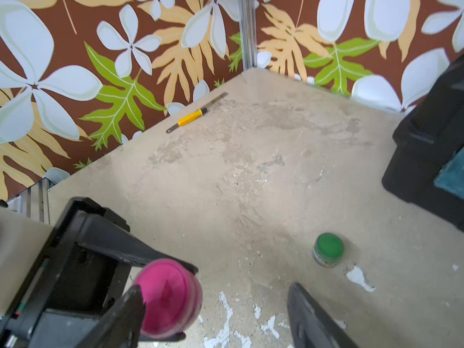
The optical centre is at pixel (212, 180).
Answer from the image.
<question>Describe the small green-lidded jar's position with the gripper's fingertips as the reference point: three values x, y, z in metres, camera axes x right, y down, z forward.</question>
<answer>[0.145, 0.032, 0.163]</answer>
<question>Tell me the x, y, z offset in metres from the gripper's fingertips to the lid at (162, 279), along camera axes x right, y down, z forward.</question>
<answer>[-0.028, -0.002, 0.011]</answer>
